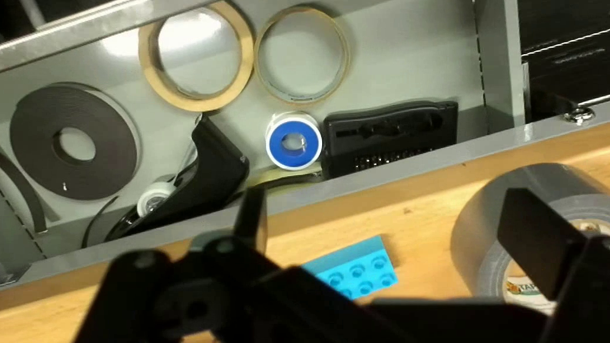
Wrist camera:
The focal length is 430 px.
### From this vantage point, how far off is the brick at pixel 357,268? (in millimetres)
~297 mm

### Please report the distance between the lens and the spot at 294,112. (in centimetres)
~41.4 cm

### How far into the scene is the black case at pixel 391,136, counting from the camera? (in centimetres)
~41.1 cm

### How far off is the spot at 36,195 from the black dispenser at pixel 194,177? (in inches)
~7.2 in

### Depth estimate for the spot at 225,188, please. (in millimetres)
~406 mm

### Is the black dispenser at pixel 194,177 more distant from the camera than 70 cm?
no

